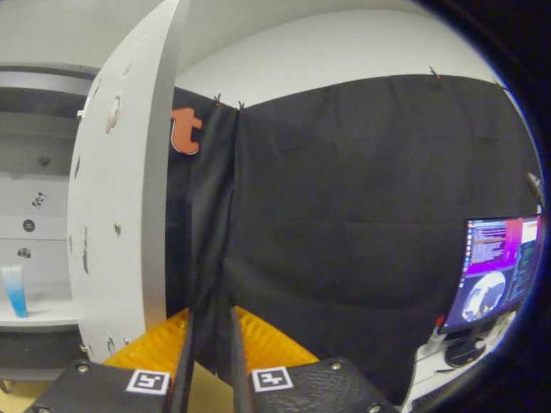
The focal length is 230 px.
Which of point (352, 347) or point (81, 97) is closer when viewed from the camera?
point (81, 97)

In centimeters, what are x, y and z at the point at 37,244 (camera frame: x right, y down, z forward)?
(-64.5, 11.2, 38.2)

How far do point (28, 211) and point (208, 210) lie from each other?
813 mm

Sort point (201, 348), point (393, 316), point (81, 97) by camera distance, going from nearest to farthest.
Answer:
point (81, 97), point (393, 316), point (201, 348)

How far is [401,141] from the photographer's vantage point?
74.8 cm

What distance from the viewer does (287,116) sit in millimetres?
1064

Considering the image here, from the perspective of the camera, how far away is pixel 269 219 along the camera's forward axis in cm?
103.7

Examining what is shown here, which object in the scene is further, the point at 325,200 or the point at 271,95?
the point at 271,95

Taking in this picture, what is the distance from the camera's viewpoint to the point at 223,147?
45.93 inches

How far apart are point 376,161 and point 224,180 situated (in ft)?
2.430

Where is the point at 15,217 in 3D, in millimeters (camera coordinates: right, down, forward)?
(-686, 17, 328)

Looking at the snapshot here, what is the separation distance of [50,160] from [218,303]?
114.2cm

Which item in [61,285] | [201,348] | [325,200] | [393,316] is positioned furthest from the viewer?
[201,348]

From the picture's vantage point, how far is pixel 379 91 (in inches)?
31.80

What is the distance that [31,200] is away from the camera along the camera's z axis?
378 millimetres

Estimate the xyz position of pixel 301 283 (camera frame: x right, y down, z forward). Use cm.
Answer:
(11.5, 34.2, 88.2)

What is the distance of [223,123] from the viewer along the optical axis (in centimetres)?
117.9

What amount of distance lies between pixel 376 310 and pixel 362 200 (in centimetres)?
44.4

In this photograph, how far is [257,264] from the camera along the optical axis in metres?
1.029

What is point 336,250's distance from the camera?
32.57 inches

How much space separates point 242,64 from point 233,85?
0.266m

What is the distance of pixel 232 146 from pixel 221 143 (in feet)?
0.244
